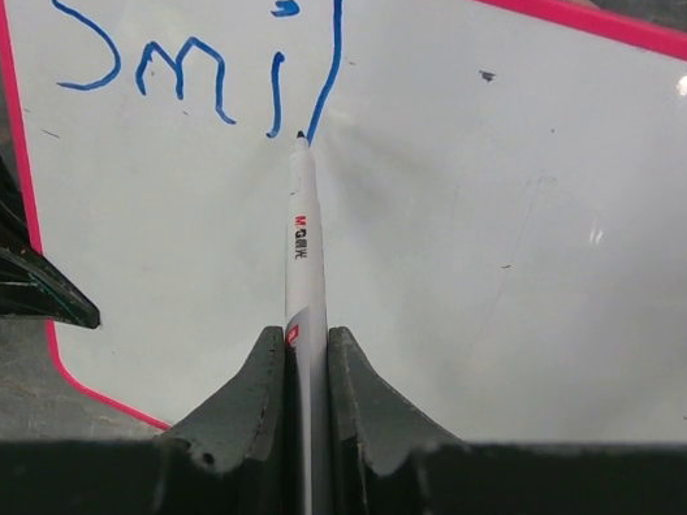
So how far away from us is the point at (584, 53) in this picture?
16.4 cm.
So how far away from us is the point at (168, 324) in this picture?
28.2 cm.
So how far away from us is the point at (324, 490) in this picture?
9.4 cm.
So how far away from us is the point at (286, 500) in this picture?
9.3 cm.
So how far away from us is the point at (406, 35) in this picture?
17.5 cm.
